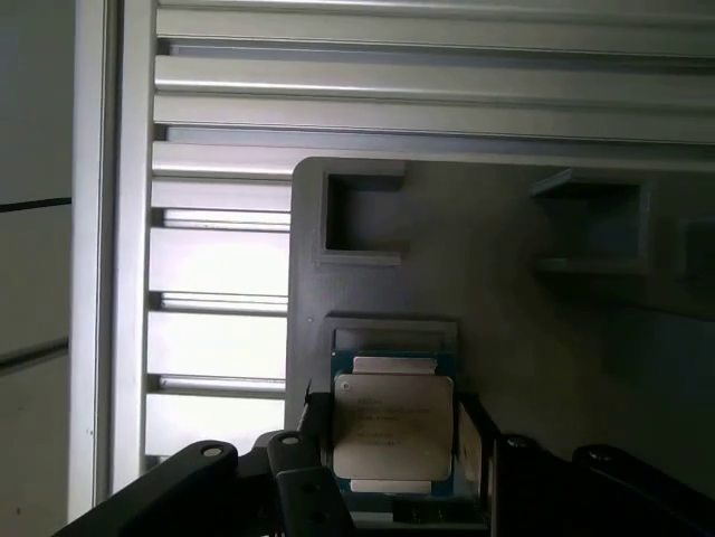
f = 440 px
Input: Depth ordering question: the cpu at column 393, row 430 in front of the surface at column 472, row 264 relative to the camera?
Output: yes
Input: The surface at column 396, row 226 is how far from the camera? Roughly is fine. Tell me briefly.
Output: 0.20 m.
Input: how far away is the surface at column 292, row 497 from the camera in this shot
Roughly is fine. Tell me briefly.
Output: The camera is 0.09 m from the surface at column 292, row 497.
